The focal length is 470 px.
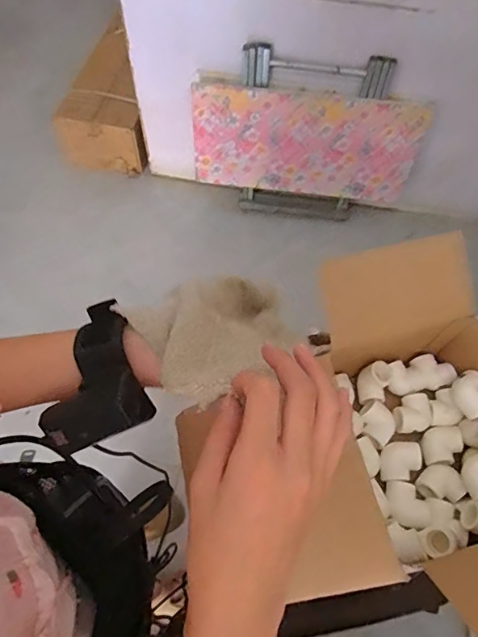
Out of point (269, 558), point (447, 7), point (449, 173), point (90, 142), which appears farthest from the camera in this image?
point (90, 142)

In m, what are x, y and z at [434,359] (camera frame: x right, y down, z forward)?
(0.267, 0.056, 0.636)

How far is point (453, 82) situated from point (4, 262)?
4.875 ft

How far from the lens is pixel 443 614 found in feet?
3.648

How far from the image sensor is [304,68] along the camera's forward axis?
121.4cm

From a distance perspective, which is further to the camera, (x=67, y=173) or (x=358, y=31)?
(x=67, y=173)

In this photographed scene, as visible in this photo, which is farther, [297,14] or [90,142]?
[90,142]

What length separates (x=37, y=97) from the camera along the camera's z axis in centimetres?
205.8

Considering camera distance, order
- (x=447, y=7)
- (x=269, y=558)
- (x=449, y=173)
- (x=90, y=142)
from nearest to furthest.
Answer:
(x=269, y=558) → (x=447, y=7) → (x=449, y=173) → (x=90, y=142)

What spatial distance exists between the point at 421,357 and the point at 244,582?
49.4 cm

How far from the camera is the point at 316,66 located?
120.4 cm

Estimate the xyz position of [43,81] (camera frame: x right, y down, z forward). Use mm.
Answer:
(-855, -1038, 2037)

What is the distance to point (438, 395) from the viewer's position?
615 millimetres

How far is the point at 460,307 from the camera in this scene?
540 millimetres

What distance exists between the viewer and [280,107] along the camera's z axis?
4.253 ft

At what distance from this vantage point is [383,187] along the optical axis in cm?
145.6

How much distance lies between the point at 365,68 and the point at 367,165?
10.99 inches

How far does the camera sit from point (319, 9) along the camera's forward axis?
1107 mm

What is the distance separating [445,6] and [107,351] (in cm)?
117.2

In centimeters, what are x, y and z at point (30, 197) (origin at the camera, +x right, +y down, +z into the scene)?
(-71.5, -41.6, 159.9)

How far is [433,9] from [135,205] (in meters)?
1.050

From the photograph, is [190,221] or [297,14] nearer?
[297,14]

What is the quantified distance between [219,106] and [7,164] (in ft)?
2.810
